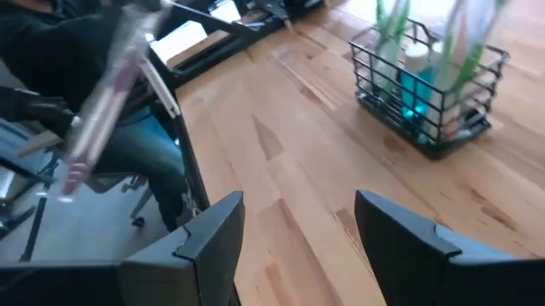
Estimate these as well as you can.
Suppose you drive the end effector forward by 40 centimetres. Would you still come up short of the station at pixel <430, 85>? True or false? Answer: false
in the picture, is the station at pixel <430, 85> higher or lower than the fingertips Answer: higher
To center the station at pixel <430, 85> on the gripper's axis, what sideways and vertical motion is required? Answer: right: 0.132 metres, up: 0.025 metres
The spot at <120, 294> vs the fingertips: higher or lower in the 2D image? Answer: lower
